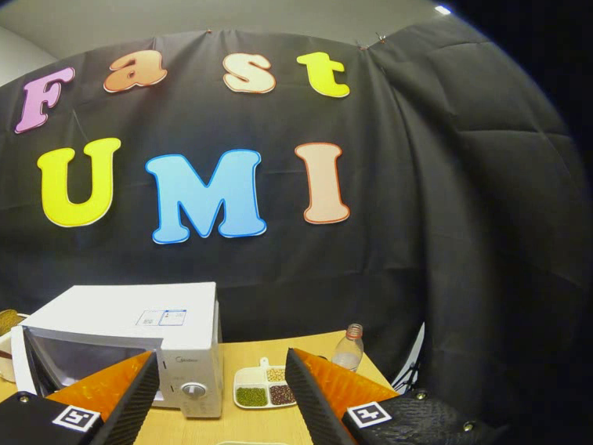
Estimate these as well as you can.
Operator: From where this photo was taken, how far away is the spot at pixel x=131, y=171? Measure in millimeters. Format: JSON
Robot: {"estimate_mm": 598}
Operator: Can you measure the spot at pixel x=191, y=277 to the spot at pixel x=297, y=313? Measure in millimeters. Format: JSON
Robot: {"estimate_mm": 368}
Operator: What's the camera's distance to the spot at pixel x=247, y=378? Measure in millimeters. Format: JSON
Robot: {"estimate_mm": 469}
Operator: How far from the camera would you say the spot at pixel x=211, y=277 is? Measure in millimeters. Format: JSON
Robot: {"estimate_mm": 691}
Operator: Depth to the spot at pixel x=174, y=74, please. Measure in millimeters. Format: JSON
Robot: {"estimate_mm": 621}
